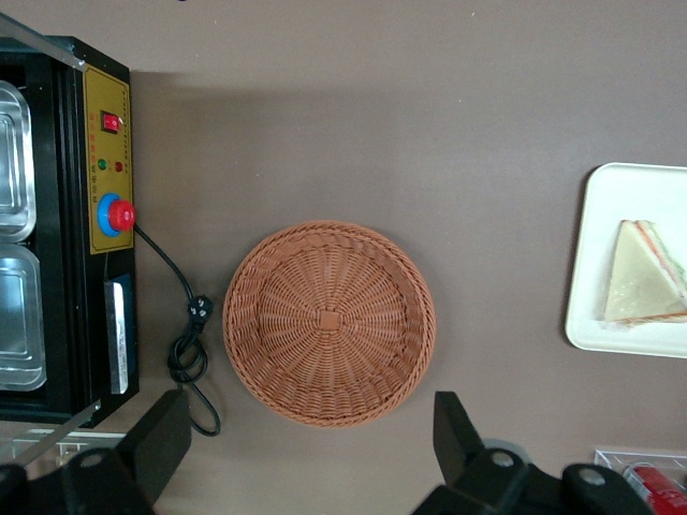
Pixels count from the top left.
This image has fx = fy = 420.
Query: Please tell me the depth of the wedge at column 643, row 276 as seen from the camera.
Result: ~58.3 cm.
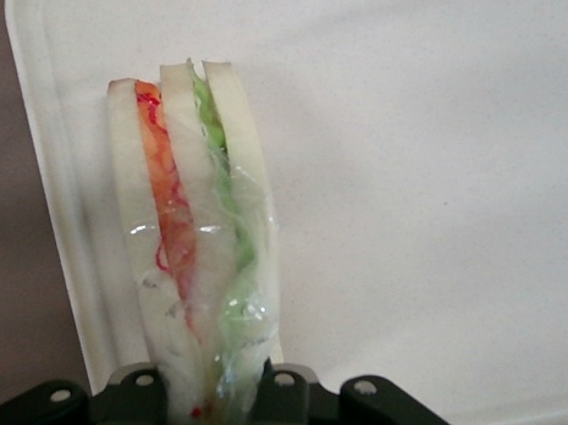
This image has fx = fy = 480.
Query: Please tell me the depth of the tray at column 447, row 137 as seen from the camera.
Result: ~22.0 cm.
